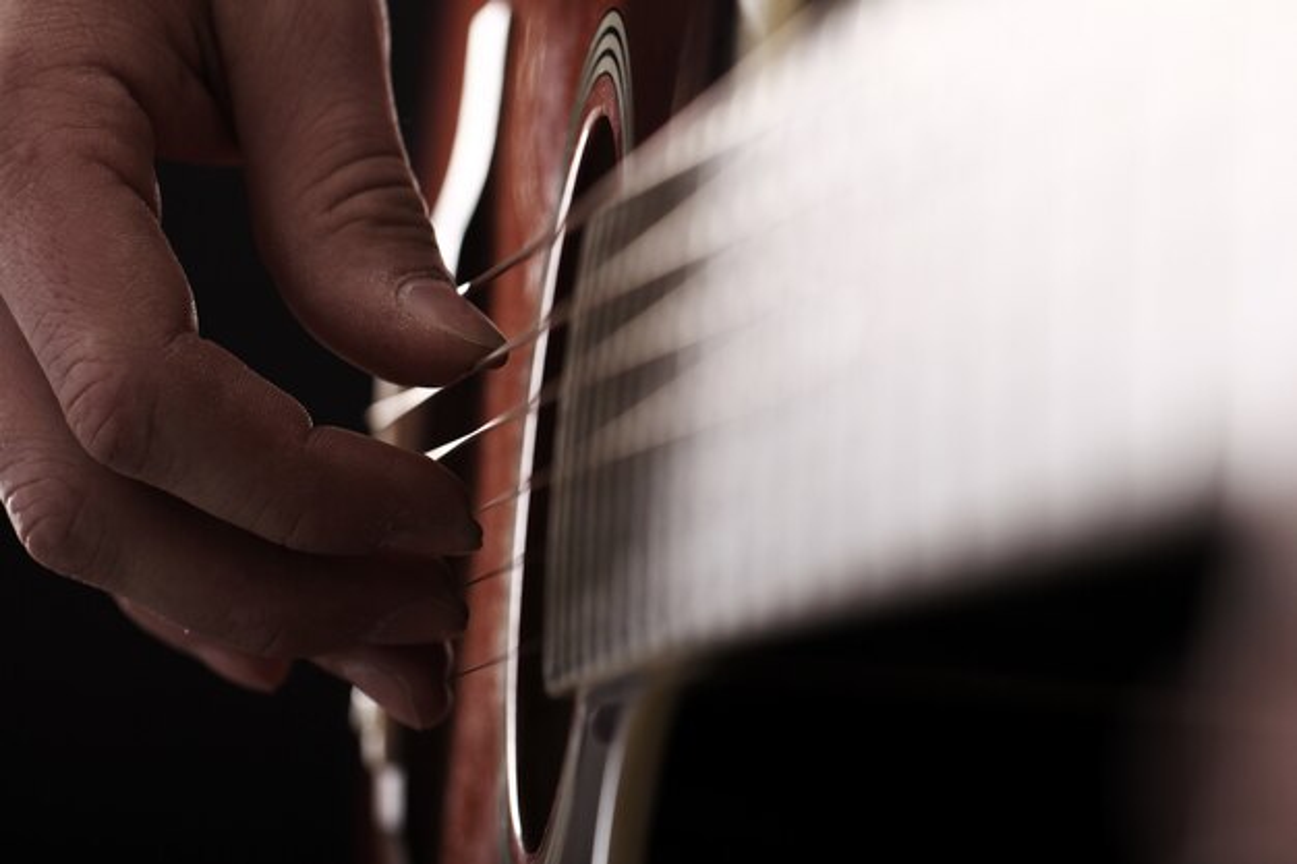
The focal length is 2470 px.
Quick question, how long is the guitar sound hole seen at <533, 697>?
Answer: Around 10.0 centimeters, longest side.
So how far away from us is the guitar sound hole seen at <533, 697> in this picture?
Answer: 34.0 centimeters or so.
